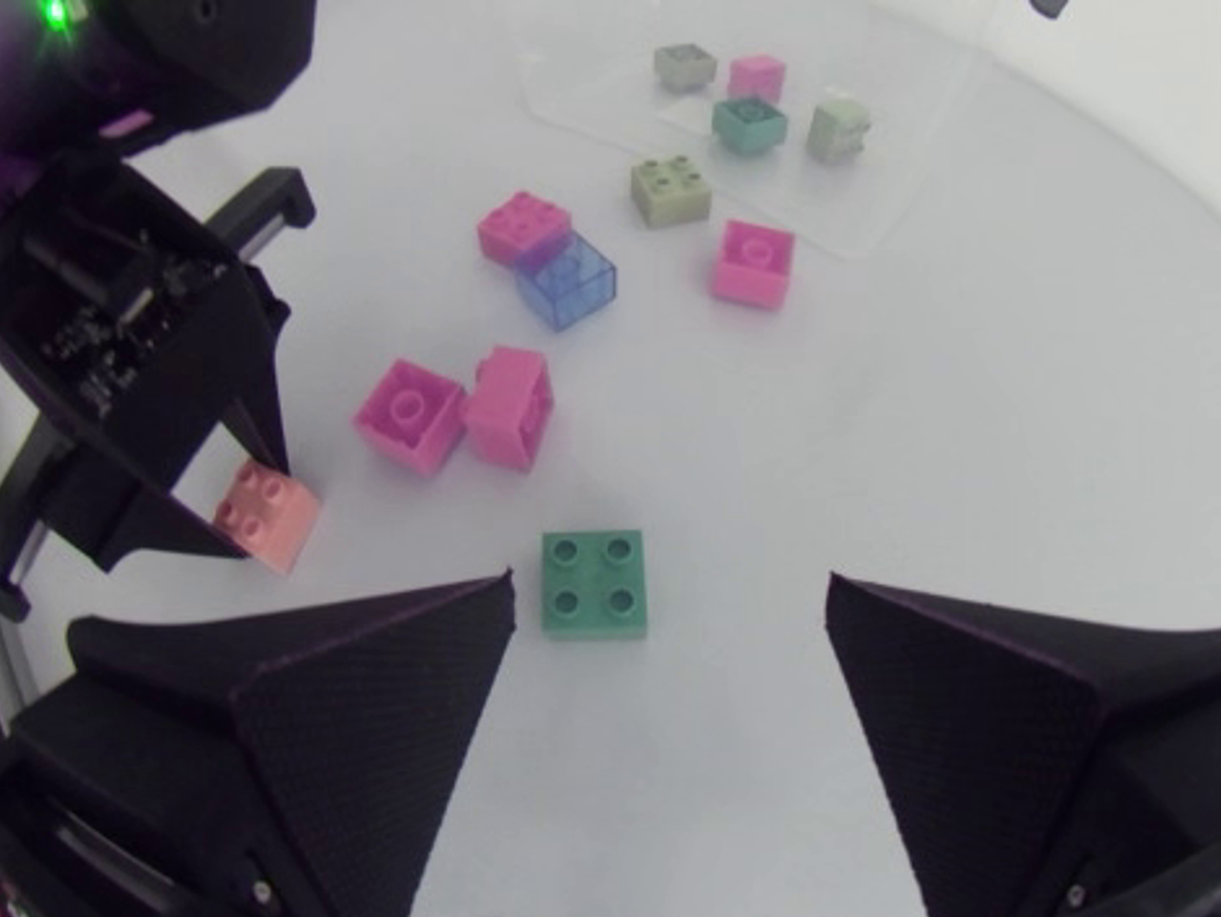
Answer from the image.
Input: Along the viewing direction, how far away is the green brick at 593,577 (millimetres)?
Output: 174 millimetres.
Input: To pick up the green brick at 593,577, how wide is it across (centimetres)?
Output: 3.1 centimetres.
